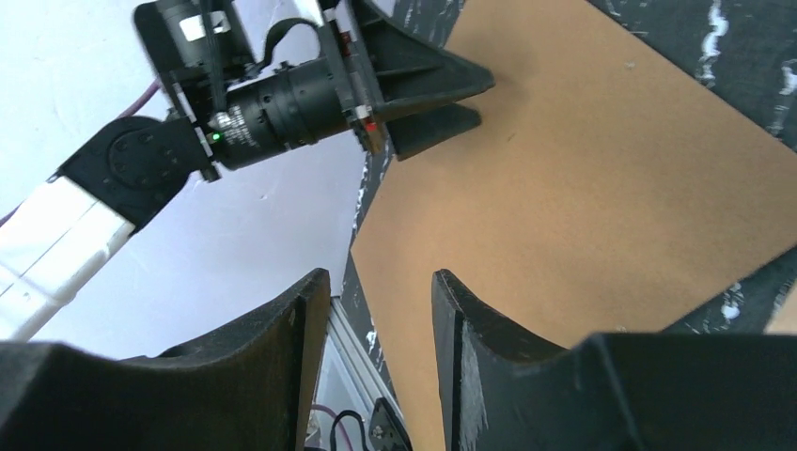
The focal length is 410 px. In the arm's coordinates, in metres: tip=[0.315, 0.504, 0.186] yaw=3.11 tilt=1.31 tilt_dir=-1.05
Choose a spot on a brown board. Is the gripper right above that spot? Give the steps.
Brown board: at (604, 206)
Spot straight below the gripper: (641, 272)
Error right in the picture ≈ -0.020 m
Error up in the picture ≈ 0.040 m
Picture right, in the arm's axes = (cos(yaw), sin(yaw)) = (cos(3.11), sin(3.11)) = (-1.000, 0.032)
Picture up, in the arm's axes = (-sin(yaw), cos(yaw)) = (-0.032, -1.000)
Move = error right × picture right + error up × picture up = -0.020 × (-1.000, 0.032) + 0.040 × (-0.032, -1.000) = (0.019, -0.041) m
Target = tip + move = (0.315, 0.504) + (0.019, -0.041) = (0.334, 0.463) m
Distance to move = √(0.019² + (-0.041)²) = 0.045 m
Lined up (within 0.02 m)? 0.045 ≥ 0.02, so no
